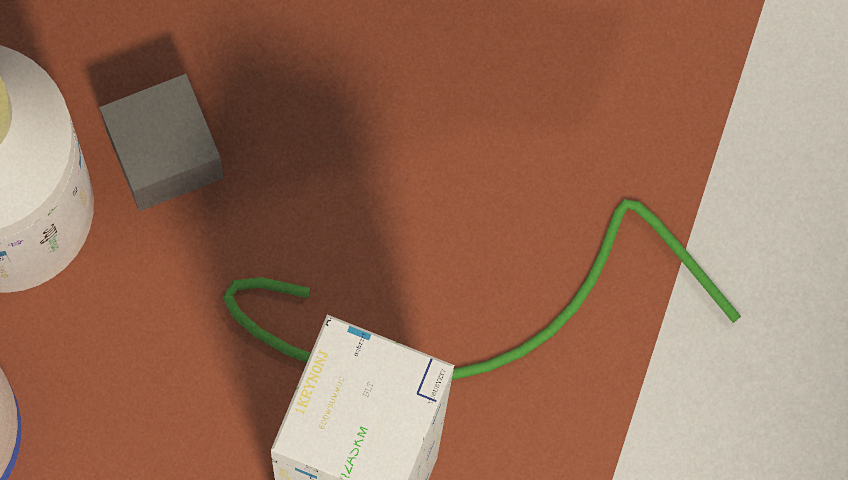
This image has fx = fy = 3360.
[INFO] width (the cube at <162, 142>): 31 millimeters
